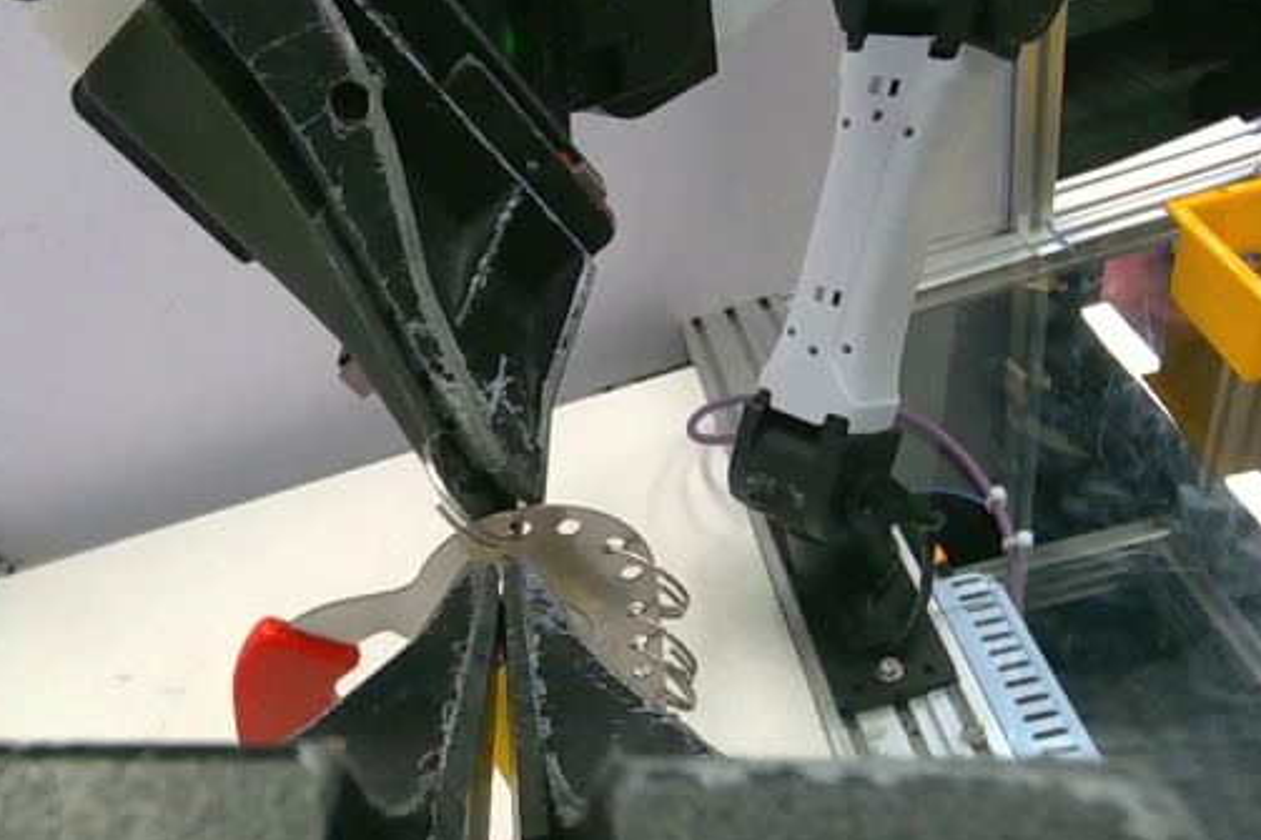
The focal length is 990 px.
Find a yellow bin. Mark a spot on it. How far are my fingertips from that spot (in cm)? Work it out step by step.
Where the fingertips would meet: at (508, 582), depth ≈ 14.9 cm
Yellow bin: at (1244, 234), depth ≈ 66.3 cm
Ahead = object depth - fingertip depth = 66.3 - 14.9 = 51.4 cm
Right of the fingertips ≈ 50.3 cm
Down from the fingertips ≈ -17.4 cm
Straight-line distance = sqrt(ahead^2 + right^2 + down^2) = sqrt(51.4^2 + 50.3^2 + (-17.4)^2) = 74.0 cm
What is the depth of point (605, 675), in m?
0.10
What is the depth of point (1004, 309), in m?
0.75
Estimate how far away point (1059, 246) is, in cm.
77.6
